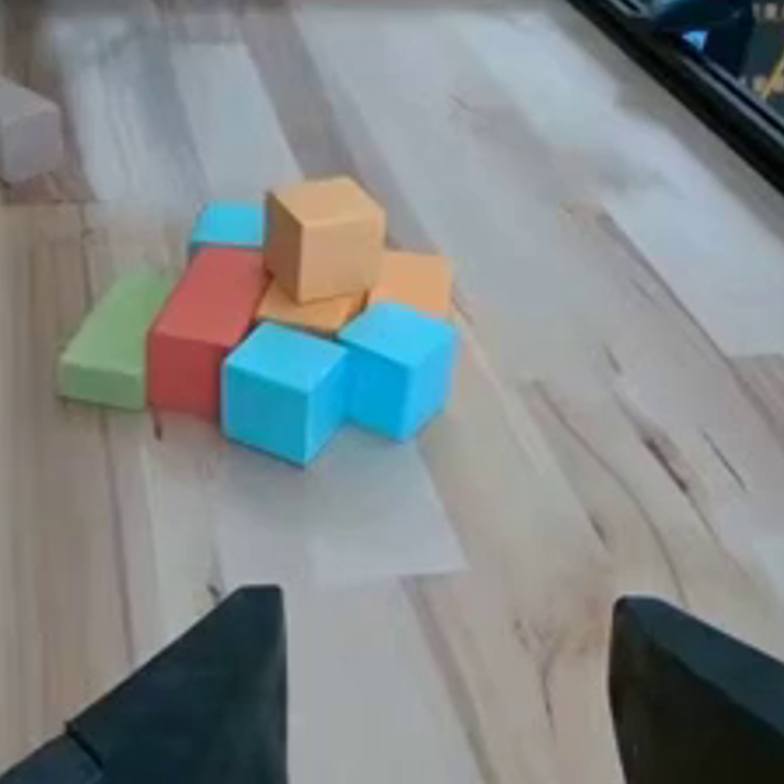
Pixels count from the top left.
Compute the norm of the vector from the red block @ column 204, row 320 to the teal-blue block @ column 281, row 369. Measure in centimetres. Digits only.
3.4
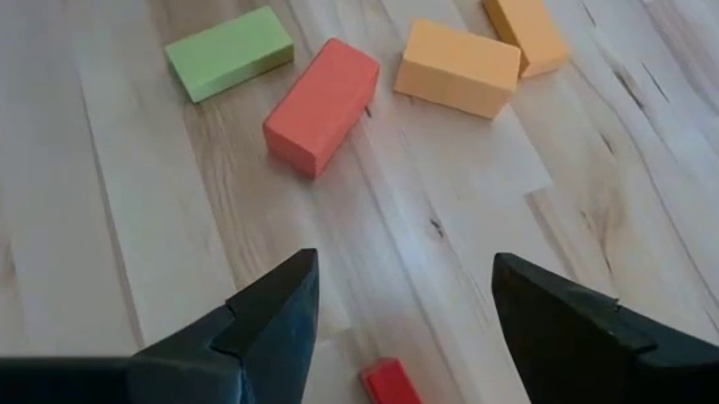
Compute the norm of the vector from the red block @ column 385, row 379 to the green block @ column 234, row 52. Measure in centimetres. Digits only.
17.4
